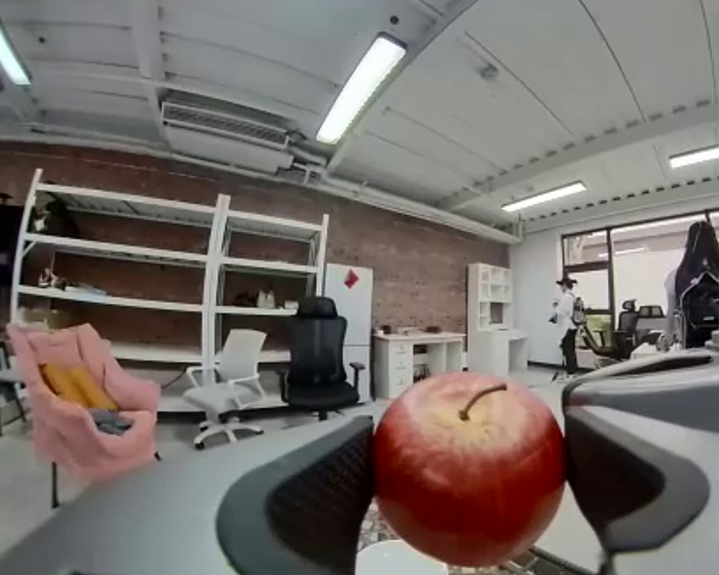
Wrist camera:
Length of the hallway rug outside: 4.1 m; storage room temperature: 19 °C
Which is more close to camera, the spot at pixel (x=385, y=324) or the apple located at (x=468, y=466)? The apple located at (x=468, y=466) is the nearer one.
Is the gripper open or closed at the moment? It is partly closed, with its fingers gripping an apple.
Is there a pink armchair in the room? Yes, on the left.
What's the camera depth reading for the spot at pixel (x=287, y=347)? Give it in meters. That's 2.56 metres.
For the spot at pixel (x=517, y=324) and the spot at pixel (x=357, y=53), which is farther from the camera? The spot at pixel (x=517, y=324) is farther.
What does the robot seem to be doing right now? It seems to be picking up or carrying a piece of red fruit.
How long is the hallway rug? 4.1 m
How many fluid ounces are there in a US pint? There are 16 US fluid ounces in a US pint.
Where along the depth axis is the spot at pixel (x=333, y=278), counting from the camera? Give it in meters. 2.40 metres from the camera.
